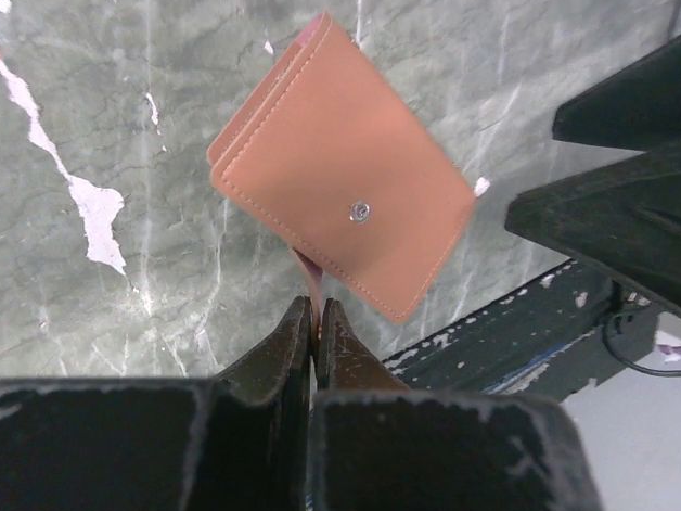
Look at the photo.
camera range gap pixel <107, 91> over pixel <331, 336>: 3.8 centimeters.
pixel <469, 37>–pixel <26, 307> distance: 21.3 centimeters.
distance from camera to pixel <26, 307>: 15.4 centimeters.
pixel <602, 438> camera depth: 36.0 centimeters.
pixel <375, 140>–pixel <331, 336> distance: 8.7 centimeters.
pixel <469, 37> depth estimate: 19.1 centimeters.
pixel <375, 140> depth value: 16.2 centimeters.
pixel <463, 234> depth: 22.8 centimeters.
